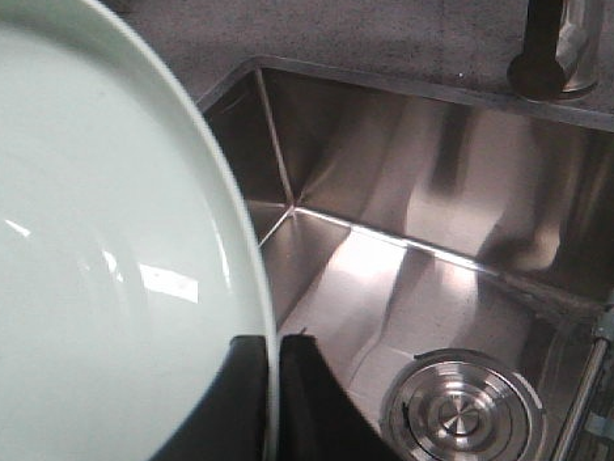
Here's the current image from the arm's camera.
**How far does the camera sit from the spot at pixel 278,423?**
~10.8 centimeters.

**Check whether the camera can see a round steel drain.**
Yes.

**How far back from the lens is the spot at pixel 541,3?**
~44.2 centimeters.

